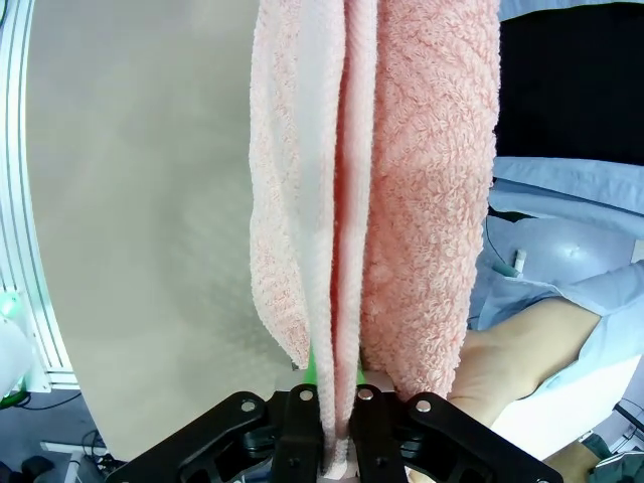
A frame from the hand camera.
Input: Which is closest to the camera between the spot at (72,79) and the spot at (502,248)?
Output: The spot at (72,79)
Input: Estimate how far from the lens the spot at (172,379) is.
Output: 510 millimeters
Input: Roughly how far is the spot at (101,327) from the spot at (622,167) in the actual scene?
Output: 698 millimeters
